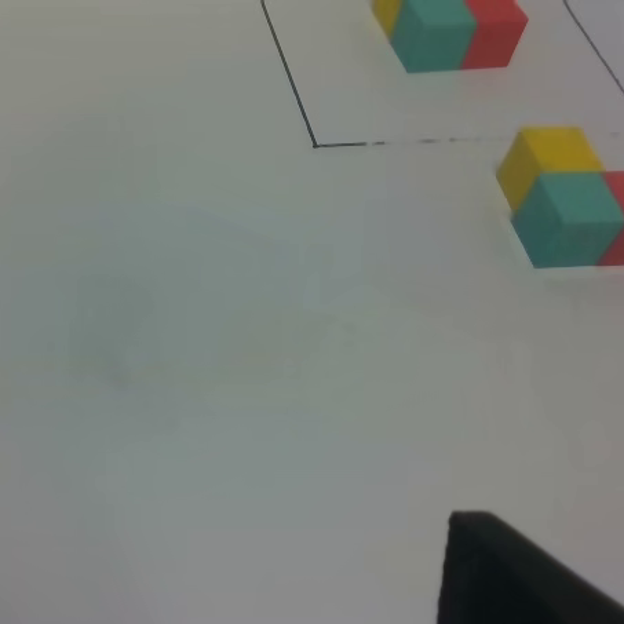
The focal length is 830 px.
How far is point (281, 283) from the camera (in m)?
0.458
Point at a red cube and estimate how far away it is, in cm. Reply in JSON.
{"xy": [485, 54], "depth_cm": 58.3}
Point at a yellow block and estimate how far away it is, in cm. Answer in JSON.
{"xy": [540, 150], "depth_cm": 48.9}
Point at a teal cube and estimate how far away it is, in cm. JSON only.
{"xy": [568, 221], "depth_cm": 45.7}
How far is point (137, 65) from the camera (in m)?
0.563
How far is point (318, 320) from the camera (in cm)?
44.5
